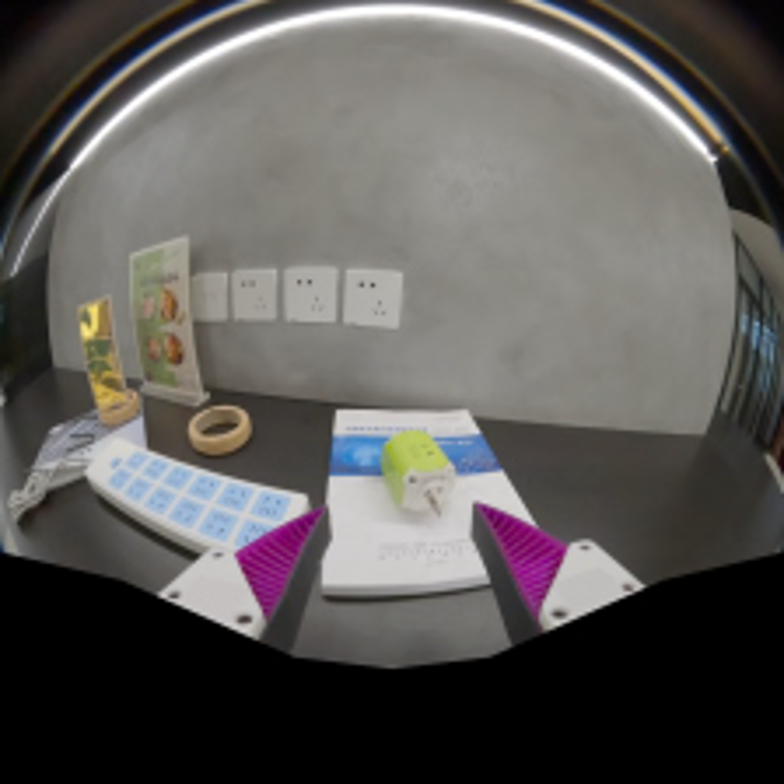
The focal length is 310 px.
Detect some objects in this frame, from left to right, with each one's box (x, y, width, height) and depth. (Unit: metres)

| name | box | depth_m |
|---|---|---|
| white pill organizer | [88, 438, 220, 115] | 0.243 |
| beige tape roll | [189, 406, 63, 49] | 0.359 |
| white wall socket | [192, 273, 36, 49] | 0.456 |
| white wall socket | [231, 270, 45, 52] | 0.458 |
| white wall socket | [284, 266, 56, 56] | 0.453 |
| white book | [322, 410, 214, 188] | 0.250 |
| white wall socket | [343, 270, 59, 59] | 0.449 |
| green travel adapter | [382, 430, 73, 84] | 0.273 |

